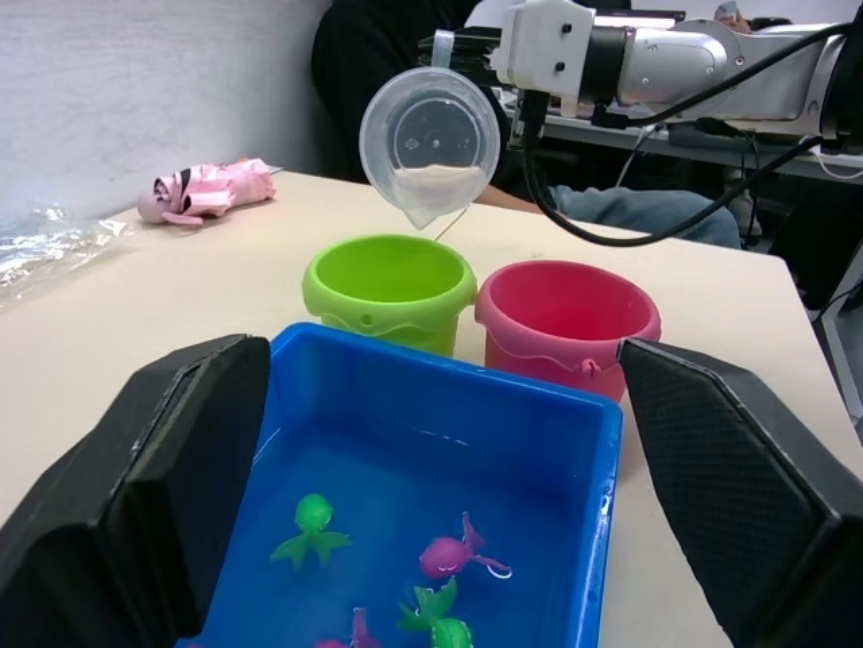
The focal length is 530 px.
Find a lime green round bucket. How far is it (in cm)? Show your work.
Location: (414, 307)
Edges: (310, 264), (466, 305)
Apparent span = √((466 - 310)² + (305 - 264)²) = 161 px
Physical span ≈ 10.7 cm
Depth = focal length · physical span / apparent span = 530 · 10.7 / 161 = 35.2 cm
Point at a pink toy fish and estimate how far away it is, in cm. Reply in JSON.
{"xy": [445, 559], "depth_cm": 24.9}
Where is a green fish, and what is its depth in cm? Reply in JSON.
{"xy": [313, 516], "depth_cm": 26.9}
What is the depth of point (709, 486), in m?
0.072
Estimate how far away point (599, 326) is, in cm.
37.9
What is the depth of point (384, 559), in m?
0.261
